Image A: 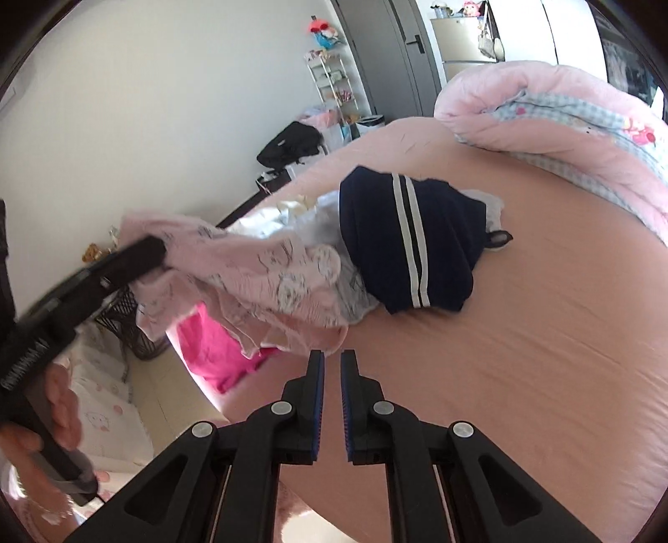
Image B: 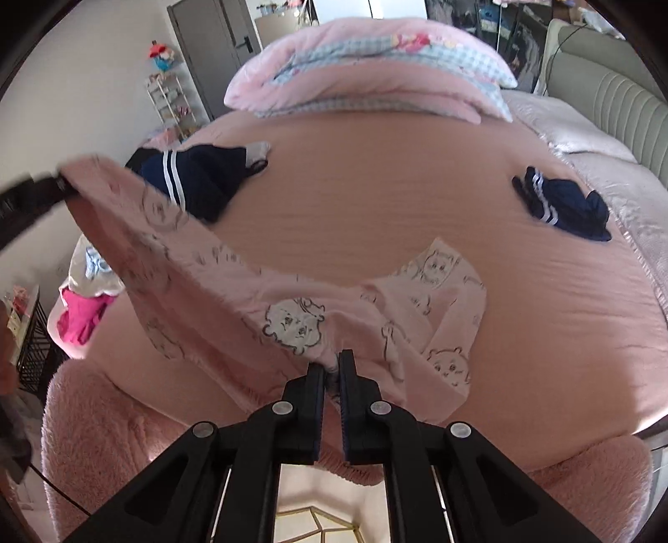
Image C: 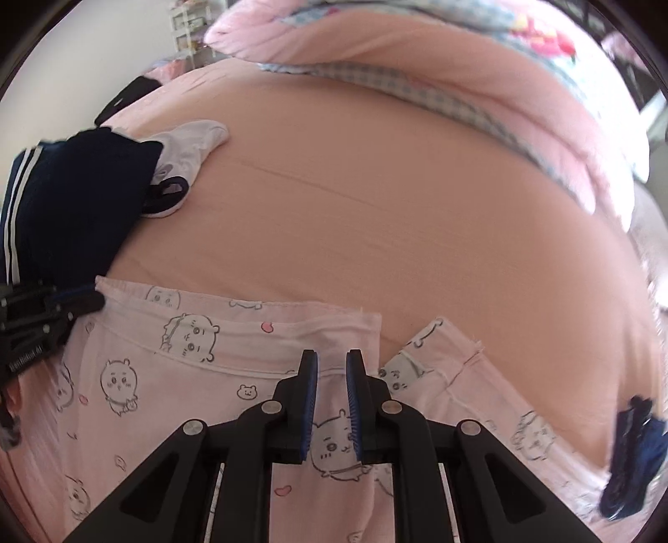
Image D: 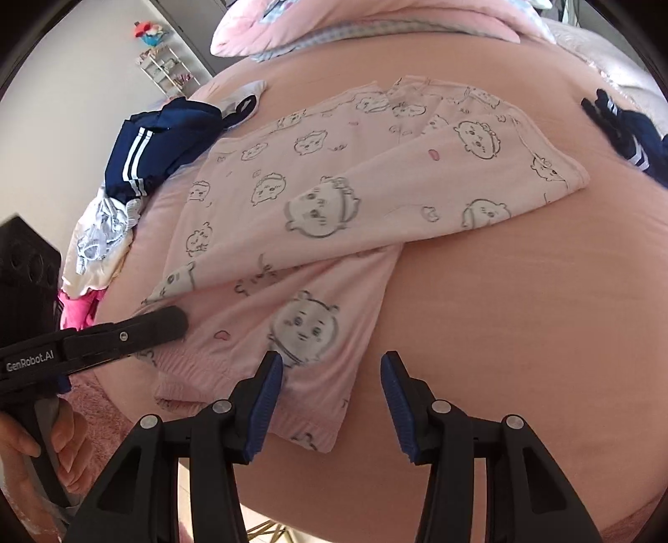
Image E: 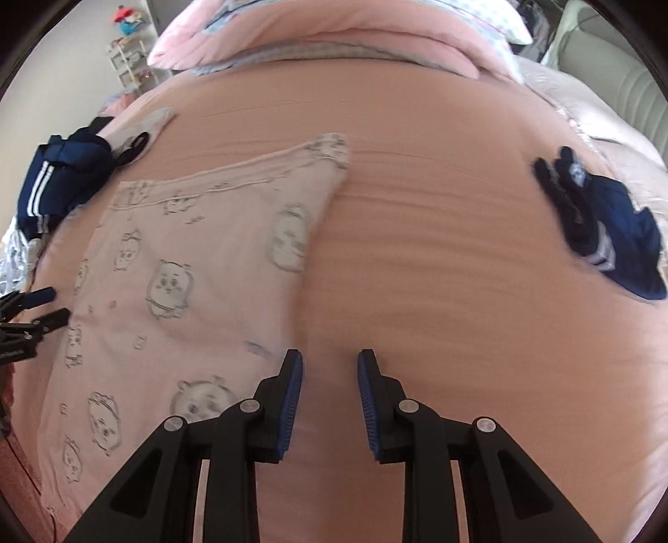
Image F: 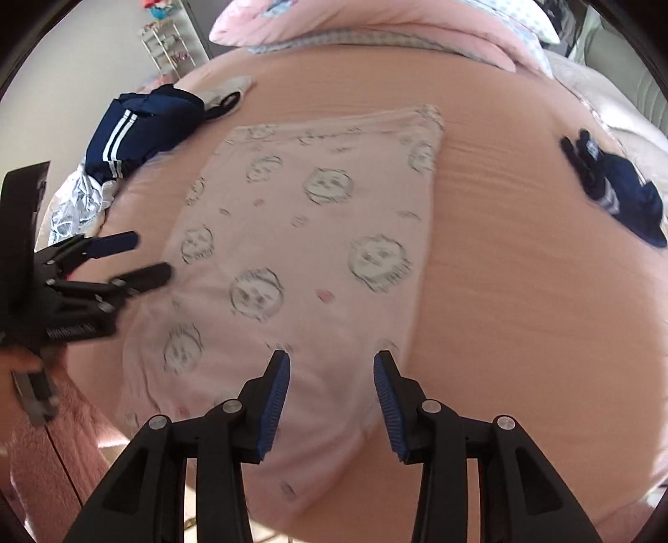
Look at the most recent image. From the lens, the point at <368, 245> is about 160 millimeters away.
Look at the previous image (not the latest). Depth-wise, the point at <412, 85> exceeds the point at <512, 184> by 105 millimeters.
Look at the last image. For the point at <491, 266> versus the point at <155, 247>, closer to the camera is the point at <491, 266>.
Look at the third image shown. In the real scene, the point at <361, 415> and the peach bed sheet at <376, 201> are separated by 176 millimeters, point to point.
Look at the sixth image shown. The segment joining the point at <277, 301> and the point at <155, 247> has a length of 163 millimeters.
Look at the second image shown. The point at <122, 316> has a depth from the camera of 288 millimeters.
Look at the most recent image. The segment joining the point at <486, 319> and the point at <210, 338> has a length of 170 millimeters.
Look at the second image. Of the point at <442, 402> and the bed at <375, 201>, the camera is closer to the point at <442, 402>.
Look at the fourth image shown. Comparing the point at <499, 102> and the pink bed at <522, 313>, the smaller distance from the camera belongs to the pink bed at <522, 313>.
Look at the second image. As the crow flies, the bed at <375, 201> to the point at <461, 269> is 150 millimeters.
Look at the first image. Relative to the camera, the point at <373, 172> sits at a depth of 359 millimeters.
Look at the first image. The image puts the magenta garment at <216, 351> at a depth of 323 millimeters.
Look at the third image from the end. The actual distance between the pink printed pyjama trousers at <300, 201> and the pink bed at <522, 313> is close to 144 millimeters.
